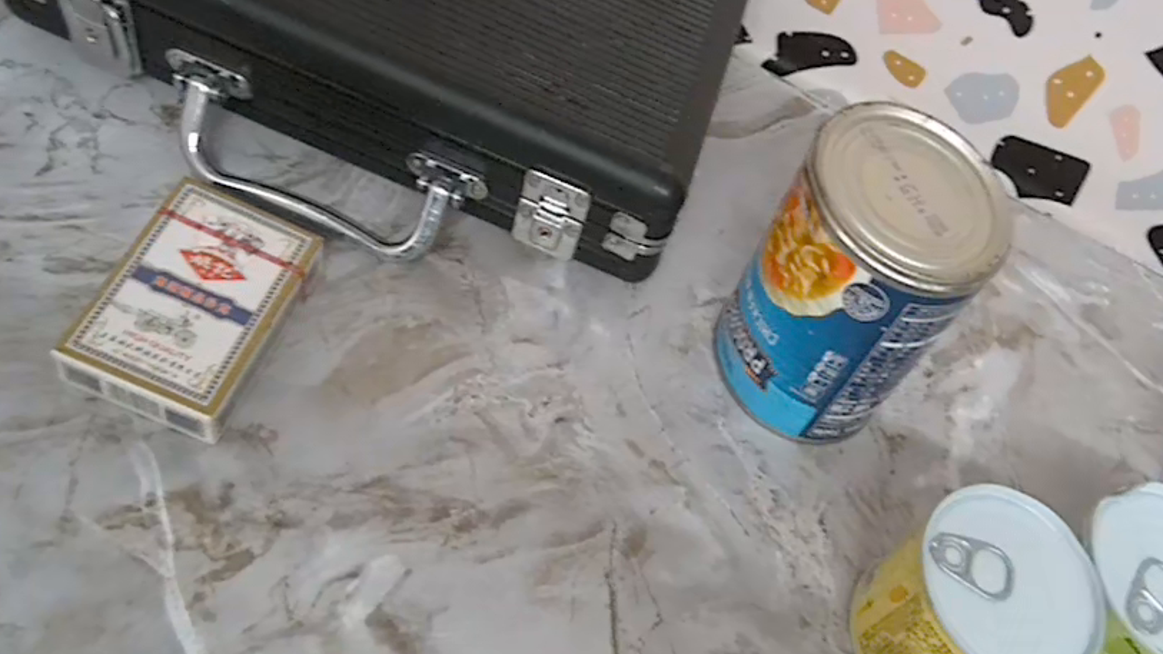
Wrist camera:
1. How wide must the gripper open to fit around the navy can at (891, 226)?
3.0 in
